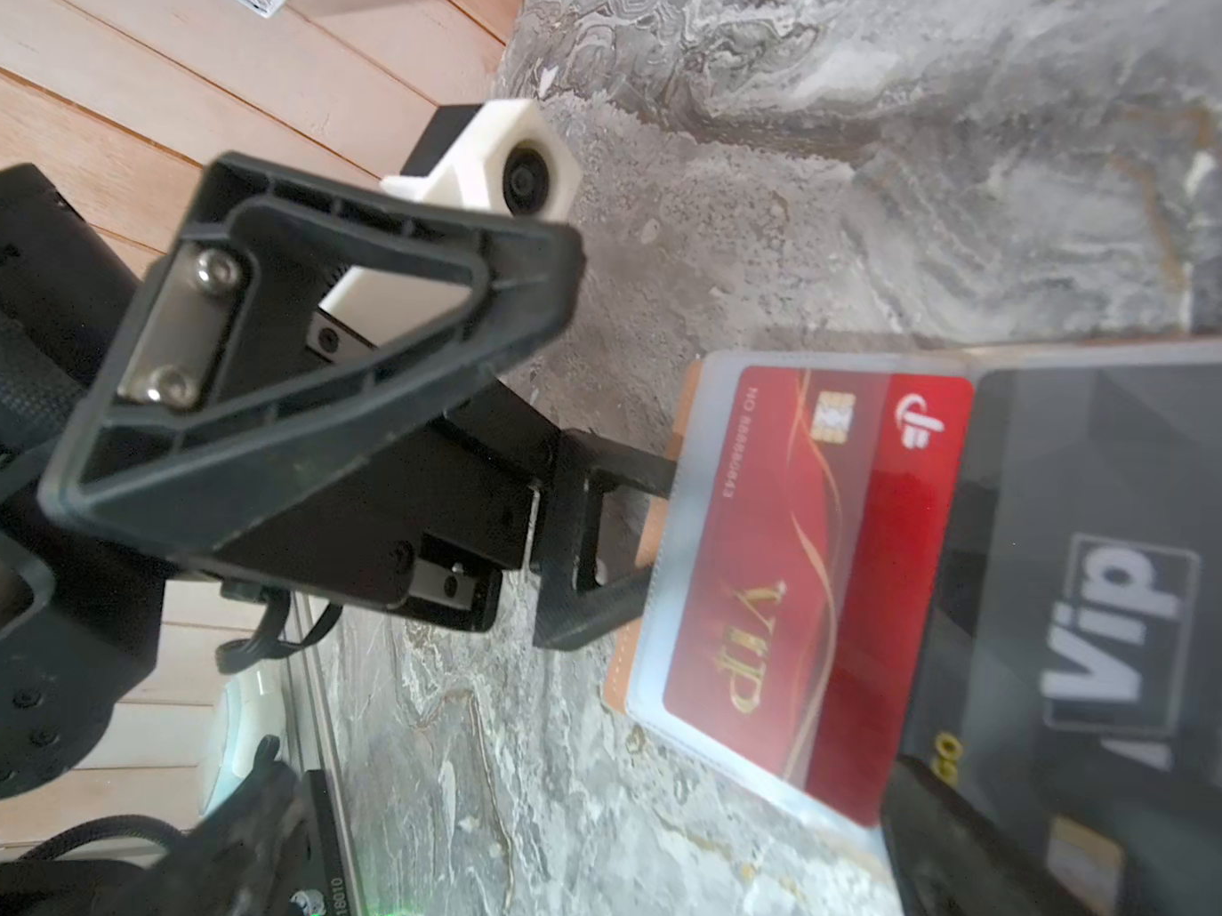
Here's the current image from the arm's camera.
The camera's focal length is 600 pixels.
Q: How long is the red card at (834,486) in actual size?
A: Approximately 3.4 inches
Q: Check whether the red card at (834,486) measures more than 4 inches from side to side.
A: No
Q: Can you see whether the red card at (834,486) or the black Vip credit card at (1166,678) is farther from the camera?
A: The red card
